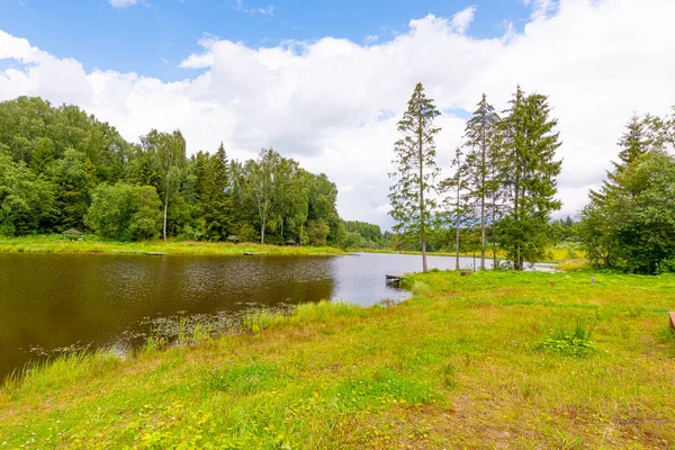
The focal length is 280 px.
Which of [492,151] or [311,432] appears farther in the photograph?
[492,151]

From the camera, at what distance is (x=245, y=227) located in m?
65.4

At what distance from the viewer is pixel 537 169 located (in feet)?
79.7

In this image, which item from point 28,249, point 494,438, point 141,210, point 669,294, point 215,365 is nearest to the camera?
point 494,438

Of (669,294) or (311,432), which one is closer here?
(311,432)

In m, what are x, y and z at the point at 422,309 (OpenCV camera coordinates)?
(4.29, 4.29, 14.02)

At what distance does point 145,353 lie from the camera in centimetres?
937

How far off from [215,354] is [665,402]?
34.3ft

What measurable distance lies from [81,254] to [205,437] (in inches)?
1822

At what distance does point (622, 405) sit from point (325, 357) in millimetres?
6208

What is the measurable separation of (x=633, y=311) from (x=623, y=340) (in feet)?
15.6

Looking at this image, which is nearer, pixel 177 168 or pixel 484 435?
pixel 484 435

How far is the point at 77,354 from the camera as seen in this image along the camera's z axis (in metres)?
9.41

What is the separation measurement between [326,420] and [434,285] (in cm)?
1908

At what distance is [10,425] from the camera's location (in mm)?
5059

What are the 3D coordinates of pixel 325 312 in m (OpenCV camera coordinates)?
(-0.61, 4.50, 14.32)

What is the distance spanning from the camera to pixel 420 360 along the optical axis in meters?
7.16

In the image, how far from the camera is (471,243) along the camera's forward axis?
2894cm

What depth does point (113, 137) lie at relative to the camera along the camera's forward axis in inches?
2798

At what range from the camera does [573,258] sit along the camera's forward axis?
4522 centimetres

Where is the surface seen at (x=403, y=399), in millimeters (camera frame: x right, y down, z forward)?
(1194, 3173, 5035)

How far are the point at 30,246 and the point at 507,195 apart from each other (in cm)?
6083

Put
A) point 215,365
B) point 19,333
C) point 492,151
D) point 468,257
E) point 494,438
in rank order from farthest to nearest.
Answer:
point 468,257 → point 492,151 → point 19,333 → point 215,365 → point 494,438
